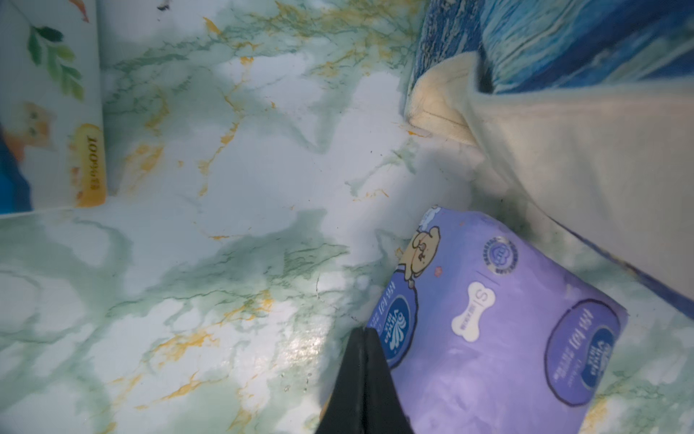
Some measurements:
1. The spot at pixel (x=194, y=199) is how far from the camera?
Its depth is about 124 mm.
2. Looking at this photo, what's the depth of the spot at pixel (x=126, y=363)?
About 121 mm.
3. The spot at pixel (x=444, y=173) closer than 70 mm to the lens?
nope
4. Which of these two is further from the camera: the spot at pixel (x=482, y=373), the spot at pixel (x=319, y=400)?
The spot at pixel (x=482, y=373) sits farther back.
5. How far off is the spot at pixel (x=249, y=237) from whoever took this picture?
It's roughly 131 mm from the lens.
